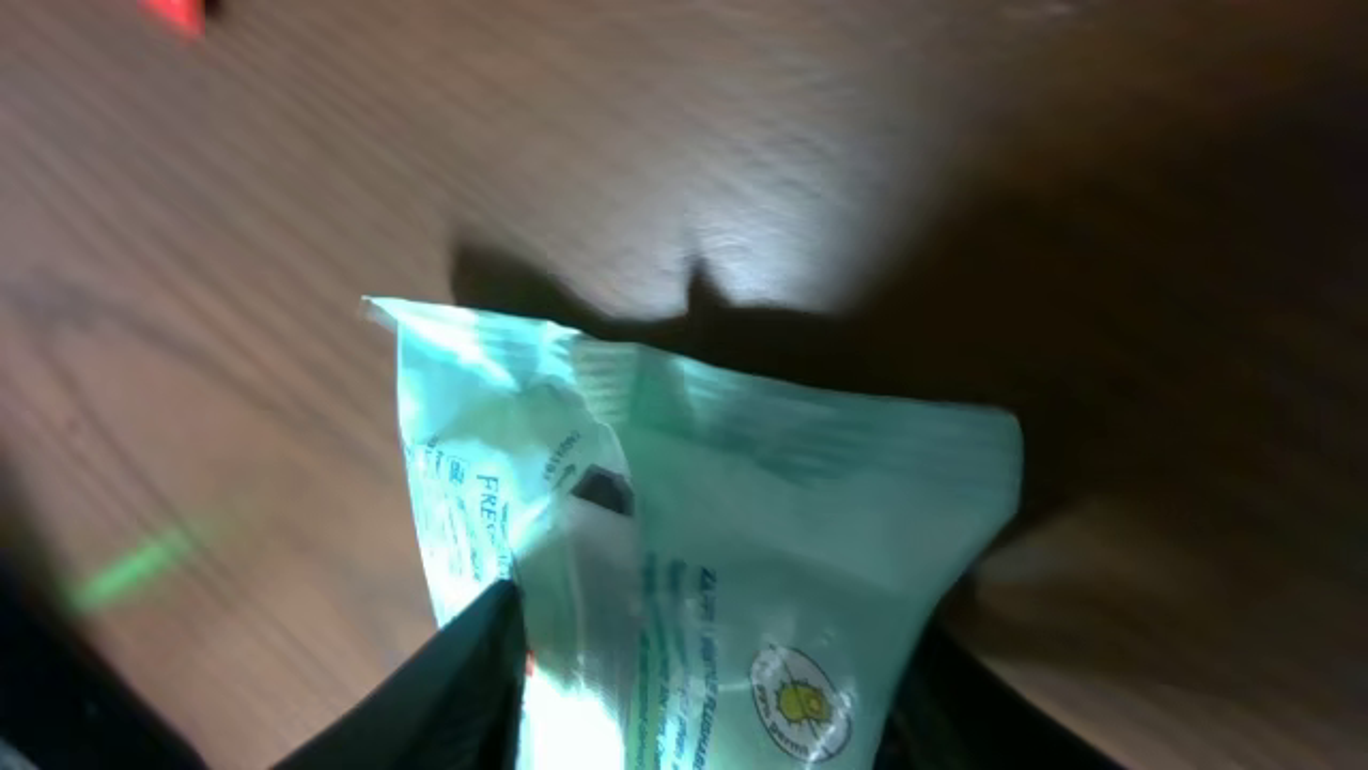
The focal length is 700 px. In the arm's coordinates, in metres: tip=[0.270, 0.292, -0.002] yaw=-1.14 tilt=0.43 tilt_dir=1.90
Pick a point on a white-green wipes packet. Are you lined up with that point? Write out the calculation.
White-green wipes packet: at (734, 520)
Where the gripper would land: (676, 636)
Error right in the picture ~ 0.009 m
Error up in the picture ~ 0.024 m
Picture right, in the arm's axes = (cos(yaw), sin(yaw)) = (cos(-1.14), sin(-1.14)) = (0.418, -0.909)
Picture up, in the arm's axes = (-sin(yaw), cos(yaw)) = (0.909, 0.418)
Move = error right * picture right + error up * picture up = 0.009 * (0.418, -0.909) + 0.024 * (0.909, 0.418) = (0.026, 0.002) m
New position = tip + move = (0.270, 0.292) + (0.026, 0.002) = (0.296, 0.294) m
Length of the move = sqrt(0.026**2 + 0.002**2) = 0.026 m
Lined up (within 0.02 m)? 0.026 >= 0.02, so no
